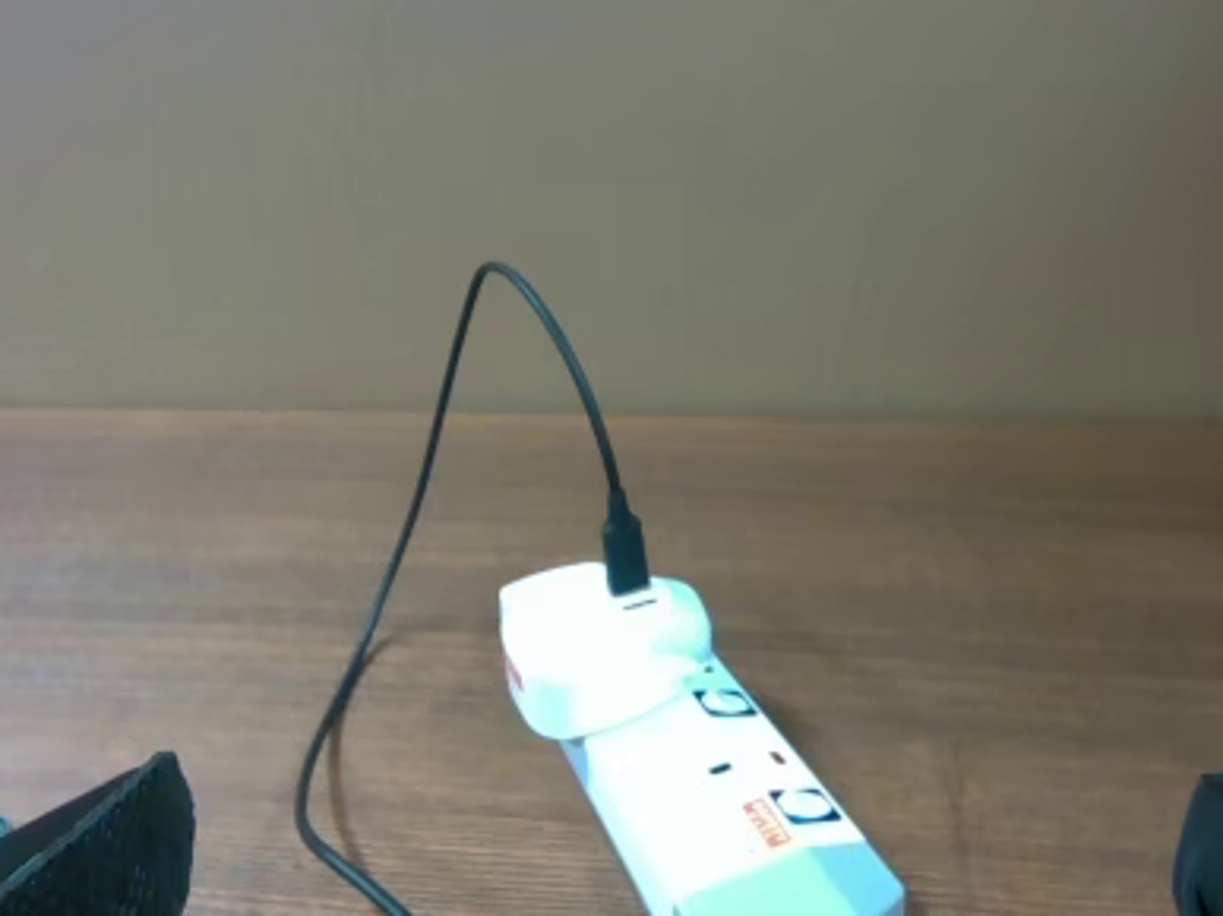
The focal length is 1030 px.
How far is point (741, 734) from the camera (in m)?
0.345
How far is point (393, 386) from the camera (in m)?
0.664
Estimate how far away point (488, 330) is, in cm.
64.2
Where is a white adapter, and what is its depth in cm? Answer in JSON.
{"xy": [769, 889], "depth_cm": 28.5}
